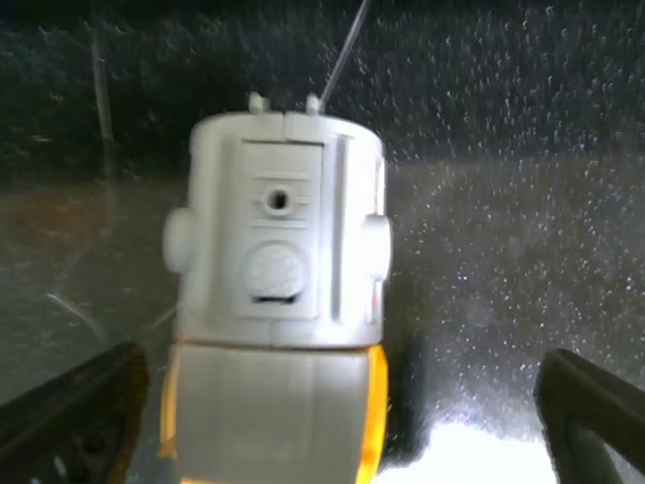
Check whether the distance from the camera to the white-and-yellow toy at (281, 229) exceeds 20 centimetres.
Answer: No
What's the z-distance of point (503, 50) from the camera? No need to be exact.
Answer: 18 centimetres, roughly.
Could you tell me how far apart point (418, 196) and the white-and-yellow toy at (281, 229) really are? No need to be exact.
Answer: approx 9 centimetres
